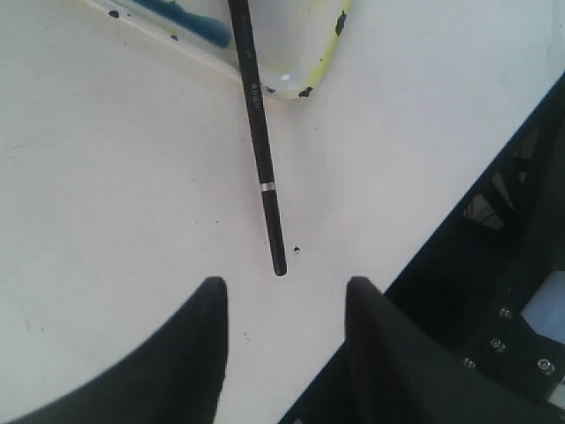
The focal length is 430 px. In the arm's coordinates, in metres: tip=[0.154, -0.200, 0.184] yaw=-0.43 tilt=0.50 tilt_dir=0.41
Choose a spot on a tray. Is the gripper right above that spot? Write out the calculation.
Tray: at (297, 31)
Going straight down, the gripper lands at: (194, 245)
Offset right in the picture ~ 0.067 m
Offset up in the picture ~ 0.140 m
Picture right, in the arm's axes = (cos(yaw), sin(yaw)) = (cos(-0.43), sin(-0.43)) = (0.909, -0.417)
Picture up, in the arm's axes = (-sin(yaw), cos(yaw)) = (0.417, 0.909)
Move = offset right * picture right + offset up * picture up = 0.067 * (0.909, -0.417) + 0.140 * (0.417, 0.909) = (0.119, 0.099) m
New position = tip + move = (0.154, -0.200) + (0.119, 0.099) = (0.273, -0.101) m
Length of the move = sqrt(0.119**2 + 0.099**2) = 0.155 m
Lined up (within 0.02 m)? 0.155 >= 0.02, so no
